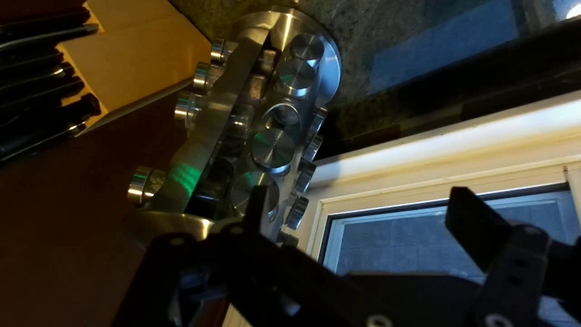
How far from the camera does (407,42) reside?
463 millimetres

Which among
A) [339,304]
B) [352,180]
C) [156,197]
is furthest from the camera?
[352,180]

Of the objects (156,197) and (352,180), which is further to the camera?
(352,180)

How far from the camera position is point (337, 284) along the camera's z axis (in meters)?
0.08

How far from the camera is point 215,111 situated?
363 millimetres

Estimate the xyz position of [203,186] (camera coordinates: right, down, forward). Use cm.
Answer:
(-8.6, 2.1, 32.0)

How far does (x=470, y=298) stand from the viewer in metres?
0.09

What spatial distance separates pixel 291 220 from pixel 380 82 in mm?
289

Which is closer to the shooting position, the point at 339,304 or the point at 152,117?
the point at 339,304

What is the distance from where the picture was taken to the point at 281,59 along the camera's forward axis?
0.42 meters

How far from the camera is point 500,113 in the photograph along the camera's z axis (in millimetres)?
441

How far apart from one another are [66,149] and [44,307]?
20.0cm

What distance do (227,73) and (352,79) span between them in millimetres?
227

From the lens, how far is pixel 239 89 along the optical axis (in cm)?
38.0

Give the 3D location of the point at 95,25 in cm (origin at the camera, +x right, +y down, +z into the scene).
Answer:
(-24.5, -17.3, 41.4)

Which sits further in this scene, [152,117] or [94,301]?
[152,117]

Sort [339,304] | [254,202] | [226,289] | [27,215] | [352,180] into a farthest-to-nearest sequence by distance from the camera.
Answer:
[352,180] → [27,215] → [254,202] → [226,289] → [339,304]

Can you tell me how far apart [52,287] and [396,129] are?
0.54 metres

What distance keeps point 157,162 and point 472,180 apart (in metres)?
0.49

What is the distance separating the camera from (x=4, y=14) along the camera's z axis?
36.6 centimetres

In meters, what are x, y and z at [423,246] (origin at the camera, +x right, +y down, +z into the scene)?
(0.208, 0.131, 0.532)

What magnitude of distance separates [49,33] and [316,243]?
0.48 m

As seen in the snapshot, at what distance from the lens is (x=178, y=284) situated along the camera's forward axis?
0.09 meters
